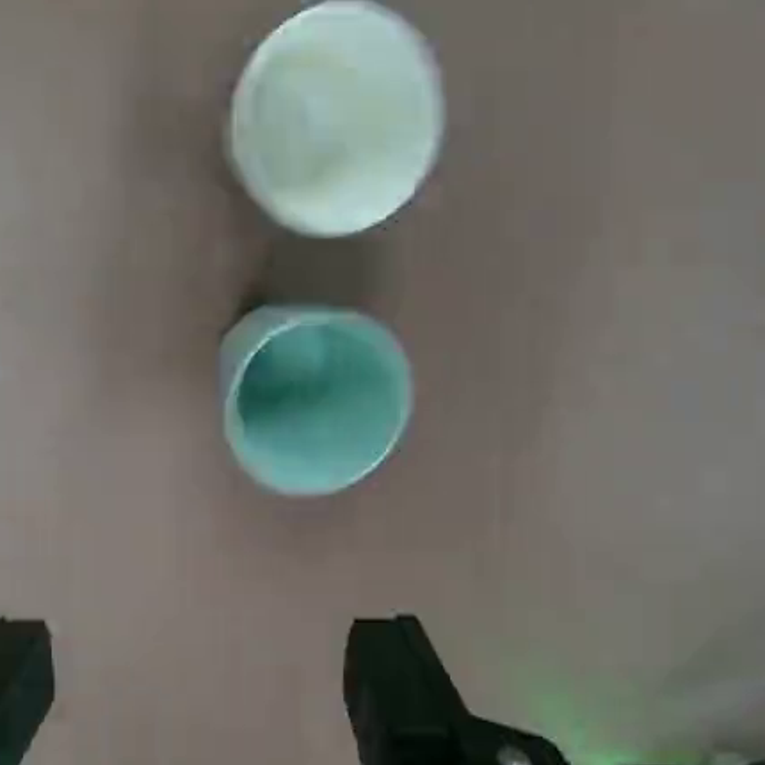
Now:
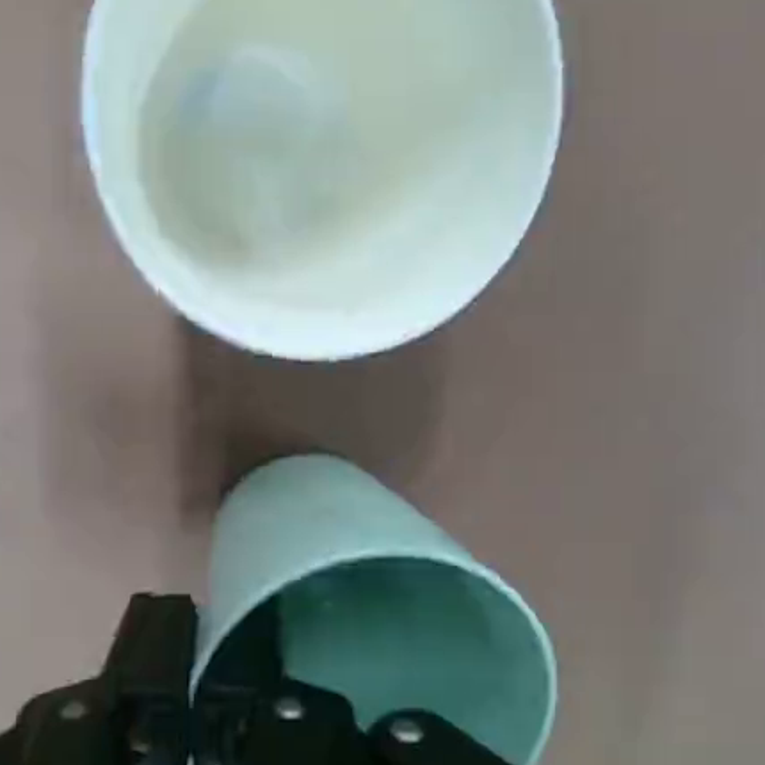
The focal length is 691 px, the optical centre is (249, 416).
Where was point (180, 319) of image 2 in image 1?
[231, 227]
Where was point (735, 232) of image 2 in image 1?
[555, 204]
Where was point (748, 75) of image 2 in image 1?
[562, 113]
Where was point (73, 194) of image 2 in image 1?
[177, 148]
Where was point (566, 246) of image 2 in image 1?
[456, 203]
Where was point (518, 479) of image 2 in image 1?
[422, 346]
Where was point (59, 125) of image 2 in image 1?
[173, 107]
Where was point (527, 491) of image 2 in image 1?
[427, 354]
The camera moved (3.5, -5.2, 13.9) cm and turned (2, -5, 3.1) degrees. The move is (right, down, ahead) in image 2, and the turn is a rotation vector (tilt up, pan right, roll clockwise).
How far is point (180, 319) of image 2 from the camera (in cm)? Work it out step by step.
Same point in image 1: (231, 227)
Lens distortion: small
Corrected for the turn = (231, 227) rotated by (-2, 5, -3.1) degrees = (282, 252)
Parallax in x = 282 - 180 = 102 px
Pixels from centre = 282 - 249 = 33 px
Depth = (focal length * move right - pixels from centre * move ahead) / parallax = (691 * 3.5 - 33 * 13.9) / 102 = (2418.5 - 458.7) / 102 = 1959.8 / 102 = 19.2 cm
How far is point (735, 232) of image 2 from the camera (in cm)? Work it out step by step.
Same point in image 1: (555, 204)
Lens distortion: small
Corrected for the turn = (555, 204) rotated by (-2, 5, -3.1) degrees = (614, 203)
Parallax in x = 614 - 735 = -121 px
Pixels from centre = 614 - 249 = 365 px
Depth = (focal length * move right - pixels from centre * move ahead) / parallax = (691 * 3.5 - 365 * 13.9) / (-121) = (2418.5 - 5073.5) / (-121) = -2655 / (-121) = 21.9 cm
